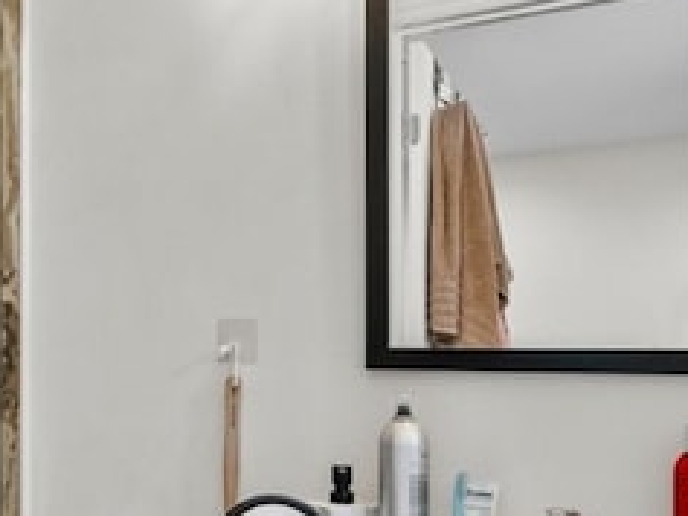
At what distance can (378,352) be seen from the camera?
1.34 metres

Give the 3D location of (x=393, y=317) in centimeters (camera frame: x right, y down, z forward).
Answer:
(6, 9, 134)

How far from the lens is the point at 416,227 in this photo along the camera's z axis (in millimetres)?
1351

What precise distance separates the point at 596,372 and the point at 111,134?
0.88 meters

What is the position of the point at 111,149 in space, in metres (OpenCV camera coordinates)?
(-0.42, -0.19, 1.56)

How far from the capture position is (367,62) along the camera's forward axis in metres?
1.38

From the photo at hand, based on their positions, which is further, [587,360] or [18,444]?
[18,444]

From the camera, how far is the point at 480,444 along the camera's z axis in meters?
1.29

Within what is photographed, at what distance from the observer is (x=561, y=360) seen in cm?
126

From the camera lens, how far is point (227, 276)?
4.76 ft

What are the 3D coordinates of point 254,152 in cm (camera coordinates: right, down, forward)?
(-15, -17, 145)

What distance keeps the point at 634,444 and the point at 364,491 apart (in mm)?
370

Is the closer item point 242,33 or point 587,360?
point 587,360

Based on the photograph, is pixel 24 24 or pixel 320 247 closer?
pixel 320 247

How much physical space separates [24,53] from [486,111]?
34.7 inches

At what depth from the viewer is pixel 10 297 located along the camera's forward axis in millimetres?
1592

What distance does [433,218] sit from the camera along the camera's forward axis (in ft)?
4.42

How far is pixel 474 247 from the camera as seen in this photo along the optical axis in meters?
1.33

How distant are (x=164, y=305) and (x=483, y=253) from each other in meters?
0.53

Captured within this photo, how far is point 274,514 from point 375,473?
20 cm

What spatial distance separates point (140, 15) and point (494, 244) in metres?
0.73
